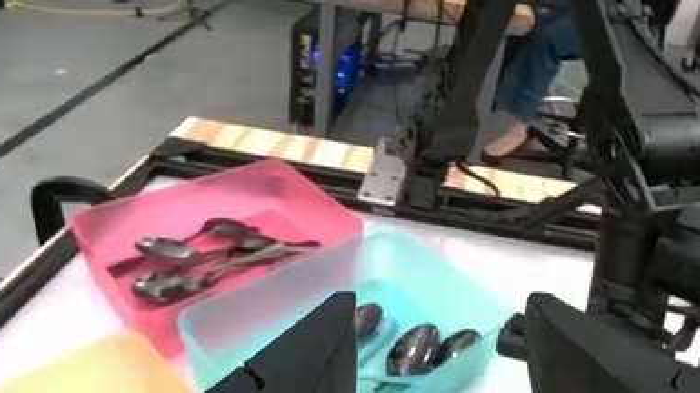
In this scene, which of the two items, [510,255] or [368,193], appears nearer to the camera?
[510,255]

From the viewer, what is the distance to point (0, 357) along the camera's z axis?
527 mm

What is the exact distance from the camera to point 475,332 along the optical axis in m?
0.56

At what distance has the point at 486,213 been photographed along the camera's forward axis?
770mm

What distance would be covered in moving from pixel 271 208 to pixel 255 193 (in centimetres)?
2.8

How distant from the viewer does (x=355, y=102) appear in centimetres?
275.3

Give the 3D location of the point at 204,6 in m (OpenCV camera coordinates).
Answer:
(-1.022, -1.342, 4.284)

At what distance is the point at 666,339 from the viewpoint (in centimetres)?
38.7

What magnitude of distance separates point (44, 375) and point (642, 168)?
17.78 inches

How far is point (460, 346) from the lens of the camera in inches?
21.16

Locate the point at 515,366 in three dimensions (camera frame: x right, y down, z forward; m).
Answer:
(0.163, 0.167, 0.563)

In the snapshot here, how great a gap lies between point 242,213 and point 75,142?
2073mm

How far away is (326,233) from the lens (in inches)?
27.05

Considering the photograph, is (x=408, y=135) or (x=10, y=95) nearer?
(x=408, y=135)

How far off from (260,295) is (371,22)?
8.801 feet

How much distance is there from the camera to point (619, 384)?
0.223 feet

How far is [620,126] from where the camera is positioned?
0.39 metres

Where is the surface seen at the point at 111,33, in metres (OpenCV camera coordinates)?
(-1.433, -0.980, 3.681)

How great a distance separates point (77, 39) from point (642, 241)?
372.7cm

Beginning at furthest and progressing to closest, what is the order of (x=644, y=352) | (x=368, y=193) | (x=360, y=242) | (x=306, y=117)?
(x=306, y=117)
(x=368, y=193)
(x=360, y=242)
(x=644, y=352)

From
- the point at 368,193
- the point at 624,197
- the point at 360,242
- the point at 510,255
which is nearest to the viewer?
the point at 624,197

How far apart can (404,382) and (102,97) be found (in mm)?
2763

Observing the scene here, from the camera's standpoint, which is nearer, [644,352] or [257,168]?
[644,352]
